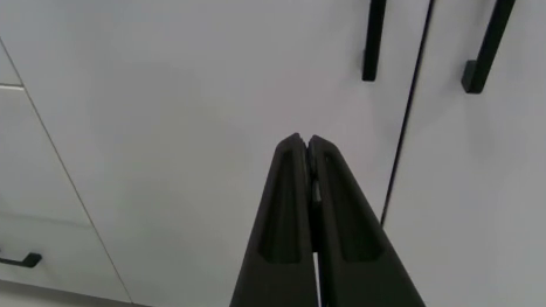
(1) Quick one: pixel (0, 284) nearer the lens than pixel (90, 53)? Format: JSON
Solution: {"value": false}
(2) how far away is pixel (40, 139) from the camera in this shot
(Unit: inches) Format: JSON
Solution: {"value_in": 17.6}
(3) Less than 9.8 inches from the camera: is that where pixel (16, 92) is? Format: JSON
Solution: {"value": false}
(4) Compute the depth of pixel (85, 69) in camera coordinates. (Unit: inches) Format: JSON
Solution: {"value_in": 14.5}
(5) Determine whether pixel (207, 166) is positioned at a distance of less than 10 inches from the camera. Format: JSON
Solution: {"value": false}
